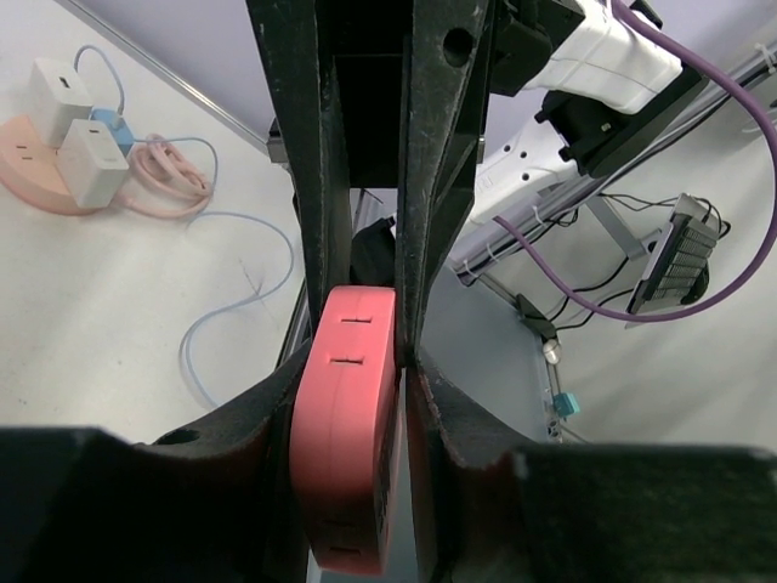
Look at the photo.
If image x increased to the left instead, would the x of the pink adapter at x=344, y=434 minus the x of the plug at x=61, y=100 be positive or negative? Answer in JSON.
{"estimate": "negative"}
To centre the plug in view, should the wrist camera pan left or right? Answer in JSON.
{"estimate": "left"}
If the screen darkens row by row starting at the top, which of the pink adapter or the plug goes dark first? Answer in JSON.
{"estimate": "the plug"}
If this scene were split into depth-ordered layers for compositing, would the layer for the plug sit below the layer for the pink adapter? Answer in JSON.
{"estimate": "yes"}
